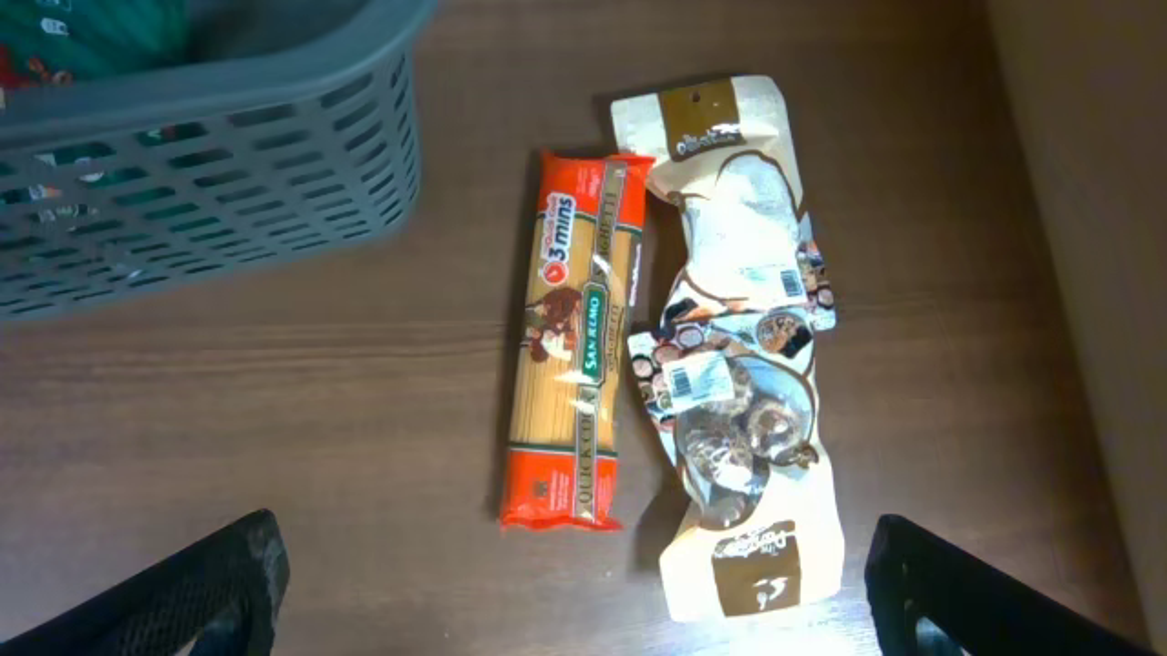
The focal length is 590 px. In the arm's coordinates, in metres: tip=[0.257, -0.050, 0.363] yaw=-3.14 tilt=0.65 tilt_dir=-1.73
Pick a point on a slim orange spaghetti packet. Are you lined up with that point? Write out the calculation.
Slim orange spaghetti packet: at (586, 254)
Where the gripper would land if lowered straight down: (519, 473)
Gap right in the picture: about 0.046 m
Gap up in the picture: about 0.166 m
Picture right, in the arm's axes = (cos(yaw), sin(yaw)) = (cos(-3.14), sin(-3.14)) = (-1.000, -0.002)
Picture up, in the arm's axes = (-sin(yaw), cos(yaw)) = (0.002, -1.000)
Move = gap right * picture right + gap up * picture up = 0.046 * (-1.000, -0.002) + 0.166 * (0.002, -1.000) = (-0.046, -0.166) m
Goal = tip + move = (0.257, -0.050) + (-0.046, -0.166) = (0.211, -0.216) m
Distance to move = sqrt((-0.046)^2 + (-0.166)^2) = 0.172 m
Lined up (within 0.02 m)? 0.172 >= 0.02, so no
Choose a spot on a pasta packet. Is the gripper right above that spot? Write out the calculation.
Pasta packet: at (722, 363)
Where the gripper would land if lowered straight down: (519, 473)
Gap right in the picture: about 0.157 m
Gap up in the picture: about 0.085 m
Picture right, in the arm's axes = (cos(yaw), sin(yaw)) = (cos(-3.14), sin(-3.14)) = (-1.000, -0.002)
Picture up, in the arm's axes = (-sin(yaw), cos(yaw)) = (0.002, -1.000)
Move = gap right * picture right + gap up * picture up = 0.157 * (-1.000, -0.002) + 0.085 * (0.002, -1.000) = (-0.157, -0.085) m
Goal = tip + move = (0.257, -0.050) + (-0.157, -0.085) = (0.100, -0.135) m
Distance to move = sqrt((-0.157)^2 + (-0.085)^2) = 0.179 m
Lined up (within 0.02 m)? 0.179 >= 0.02, so no
